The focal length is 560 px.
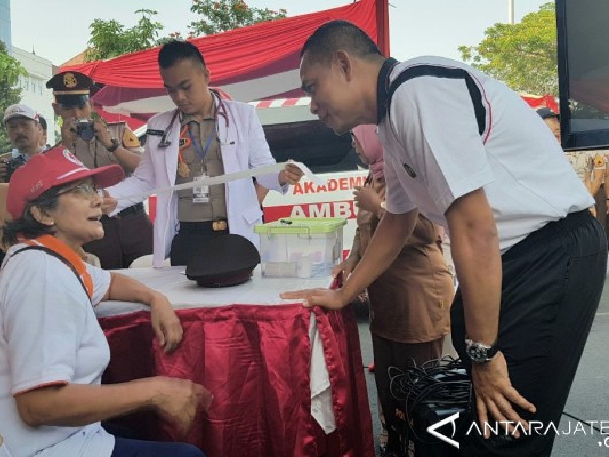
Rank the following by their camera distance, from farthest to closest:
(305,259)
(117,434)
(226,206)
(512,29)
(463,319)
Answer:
(512,29), (226,206), (305,259), (117,434), (463,319)

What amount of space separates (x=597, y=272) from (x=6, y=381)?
1.36m

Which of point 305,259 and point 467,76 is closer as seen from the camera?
point 467,76

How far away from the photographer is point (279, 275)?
2141 mm

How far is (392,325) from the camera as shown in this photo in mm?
2357

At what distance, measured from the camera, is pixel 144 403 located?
132 centimetres

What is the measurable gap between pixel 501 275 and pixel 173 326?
977 mm

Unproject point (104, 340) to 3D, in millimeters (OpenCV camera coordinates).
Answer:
(-503, 282, 1413)

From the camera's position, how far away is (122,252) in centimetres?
334

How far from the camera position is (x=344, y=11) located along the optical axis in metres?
5.26

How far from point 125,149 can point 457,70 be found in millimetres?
2462

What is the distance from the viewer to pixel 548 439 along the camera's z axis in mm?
1307

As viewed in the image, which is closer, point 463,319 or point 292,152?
point 463,319

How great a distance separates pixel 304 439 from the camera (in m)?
1.66

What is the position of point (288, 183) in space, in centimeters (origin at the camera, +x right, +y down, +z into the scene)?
(-7, -19, 231)

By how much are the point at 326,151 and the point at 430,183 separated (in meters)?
4.22

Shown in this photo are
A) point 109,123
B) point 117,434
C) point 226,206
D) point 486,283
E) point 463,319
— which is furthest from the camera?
point 109,123

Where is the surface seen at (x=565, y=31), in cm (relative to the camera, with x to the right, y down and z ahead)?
(90, -68, 193)

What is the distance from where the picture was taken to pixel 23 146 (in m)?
3.49

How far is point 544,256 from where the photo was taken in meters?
1.24

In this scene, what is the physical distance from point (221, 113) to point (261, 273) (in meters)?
0.91

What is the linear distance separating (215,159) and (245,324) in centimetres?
114

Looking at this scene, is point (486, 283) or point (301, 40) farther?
point (301, 40)
